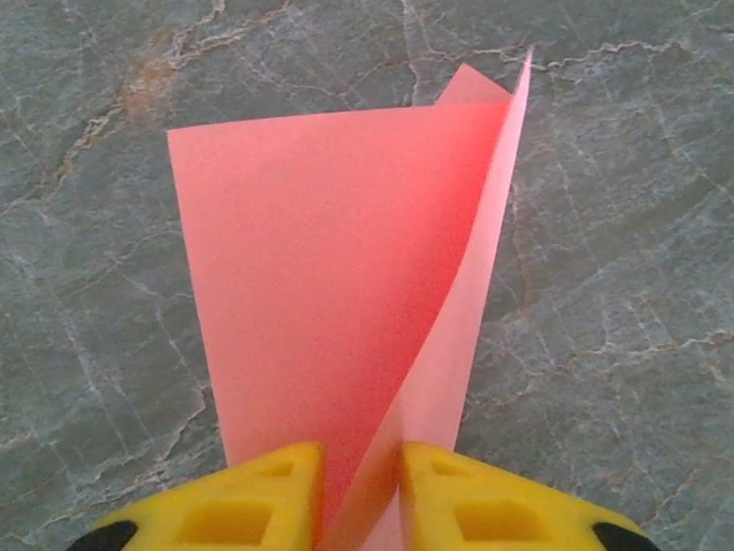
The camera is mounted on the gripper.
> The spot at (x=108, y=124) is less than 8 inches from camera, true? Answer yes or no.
yes
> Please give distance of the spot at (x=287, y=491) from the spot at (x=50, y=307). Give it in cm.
about 8 centimetres
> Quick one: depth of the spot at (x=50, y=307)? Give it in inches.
about 5 inches
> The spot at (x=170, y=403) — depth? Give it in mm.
about 122 millimetres
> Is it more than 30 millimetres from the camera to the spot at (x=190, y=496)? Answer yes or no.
yes
